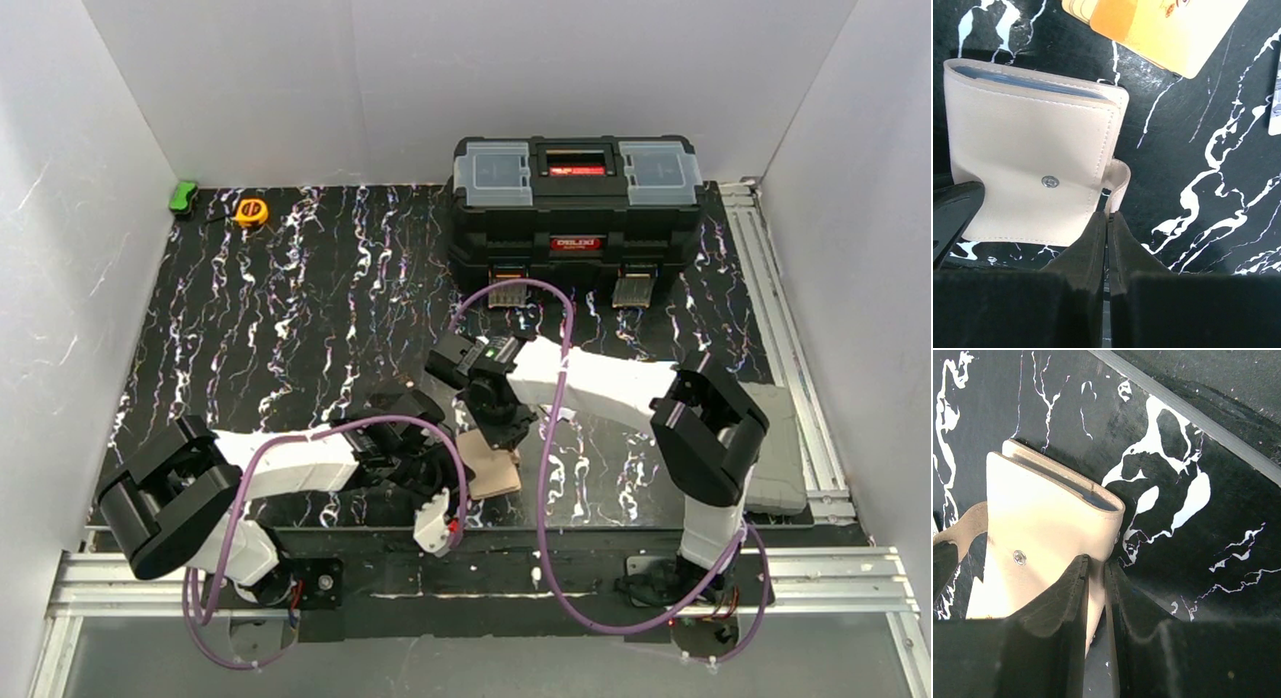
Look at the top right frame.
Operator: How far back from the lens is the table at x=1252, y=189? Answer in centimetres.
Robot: about 20.7 cm
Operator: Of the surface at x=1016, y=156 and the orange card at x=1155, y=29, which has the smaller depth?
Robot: the orange card at x=1155, y=29
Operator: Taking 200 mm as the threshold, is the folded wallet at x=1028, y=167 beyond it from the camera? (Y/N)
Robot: N
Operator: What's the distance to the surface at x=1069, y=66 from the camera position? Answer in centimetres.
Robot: about 14.1 cm
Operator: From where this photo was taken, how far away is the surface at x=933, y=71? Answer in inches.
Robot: about 5.4 in
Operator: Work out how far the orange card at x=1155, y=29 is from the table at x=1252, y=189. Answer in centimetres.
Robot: about 13.0 cm
